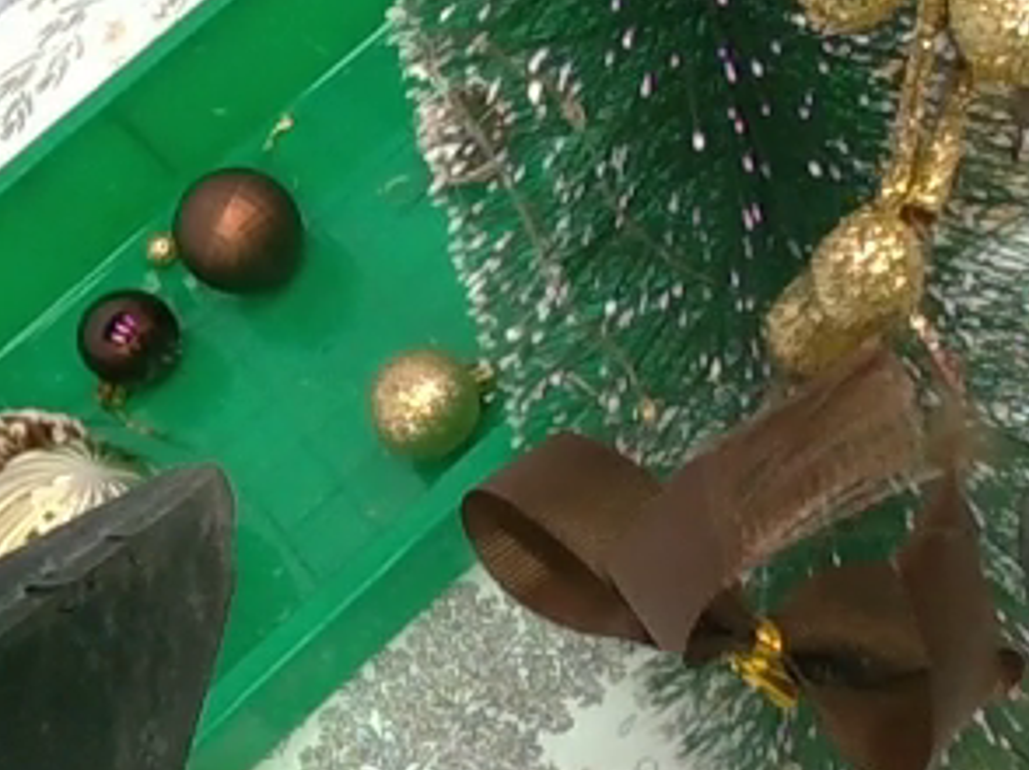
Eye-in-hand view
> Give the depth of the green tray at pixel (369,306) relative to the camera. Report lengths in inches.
20.4in
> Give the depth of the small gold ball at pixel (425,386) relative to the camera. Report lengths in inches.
17.9in
